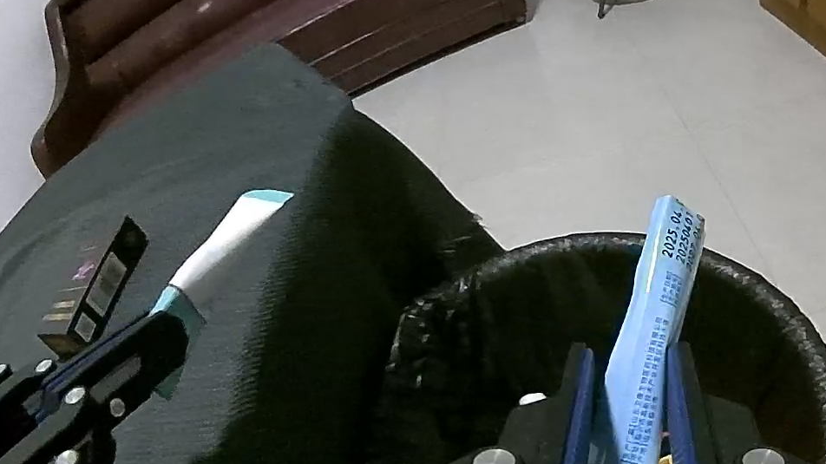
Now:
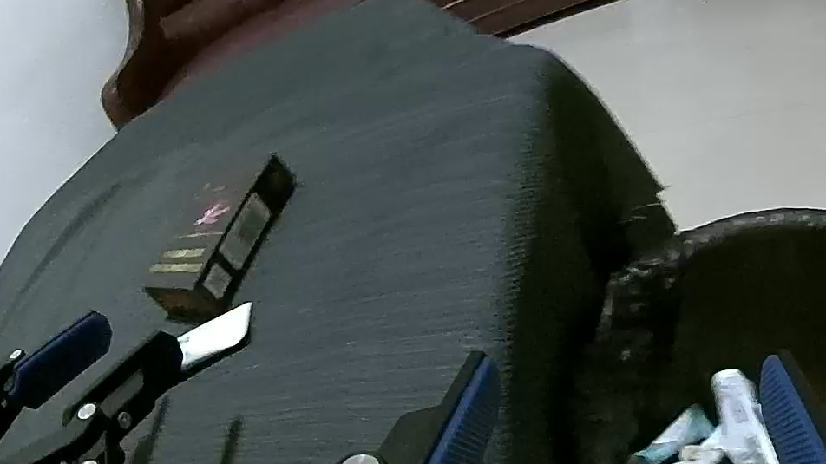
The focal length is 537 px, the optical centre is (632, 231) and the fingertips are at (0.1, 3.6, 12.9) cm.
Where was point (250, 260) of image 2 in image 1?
[110, 309]
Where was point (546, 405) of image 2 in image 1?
[348, 430]
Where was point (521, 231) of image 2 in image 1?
[279, 277]
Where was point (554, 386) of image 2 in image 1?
[357, 413]
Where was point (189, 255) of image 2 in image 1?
[66, 306]
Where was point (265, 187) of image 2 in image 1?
[122, 245]
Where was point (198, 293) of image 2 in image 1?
[71, 338]
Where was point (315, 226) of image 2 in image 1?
[154, 278]
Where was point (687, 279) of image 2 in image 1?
[481, 309]
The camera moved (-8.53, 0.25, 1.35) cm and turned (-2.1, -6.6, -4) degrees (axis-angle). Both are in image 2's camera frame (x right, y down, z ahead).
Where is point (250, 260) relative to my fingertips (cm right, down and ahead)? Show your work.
Same point in image 1: (110, 309)
Lens distortion: too large to triangulate
Estimated depth ≈ 20.4 cm
Right of the camera ≈ -17.9 cm
Down from the camera ≈ 1.4 cm
Offset = (right, down, depth) - fingertips = (-17.9, 1.4, 20.4) - (0.1, 3.6, 12.9) = (-18.0, -2.2, 7.5) cm
Is that point where the fingertips would close? no
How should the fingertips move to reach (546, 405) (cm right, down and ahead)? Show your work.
Same point in image 1: (348, 430)
Lens distortion: too large to triangulate
Estimated depth ≈ 19.1 cm
Right of the camera ≈ -3.2 cm
Down from the camera ≈ 6.5 cm
Offset = (right, down, depth) - fingertips = (-3.2, 6.5, 19.1) - (0.1, 3.6, 12.9) = (-3.3, 2.9, 6.2) cm
Is that point where the fingertips would close? no
